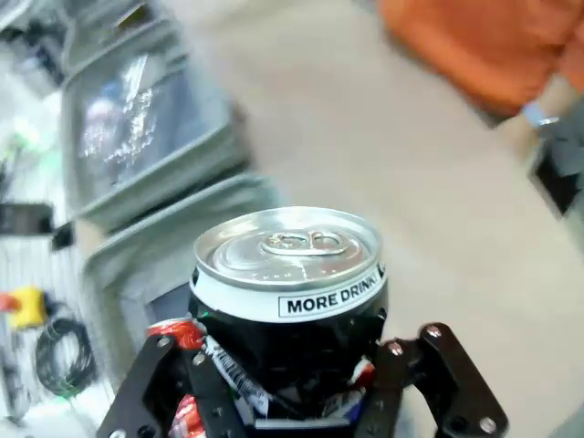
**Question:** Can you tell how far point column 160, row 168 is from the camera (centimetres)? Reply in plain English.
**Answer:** Seen from the camera, point column 160, row 168 lies at a depth of 31.1 cm.

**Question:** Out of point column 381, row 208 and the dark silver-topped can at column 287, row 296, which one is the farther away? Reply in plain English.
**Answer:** Comparing the dark silver-topped can at column 287, row 296 and point column 381, row 208, the more distant object is point column 381, row 208.

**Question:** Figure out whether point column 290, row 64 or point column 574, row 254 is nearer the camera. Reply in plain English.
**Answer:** Looking at point column 574, row 254 and point column 290, row 64, the camera sits closer to point column 574, row 254.

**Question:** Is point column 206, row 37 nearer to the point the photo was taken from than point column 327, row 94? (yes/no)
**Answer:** No.

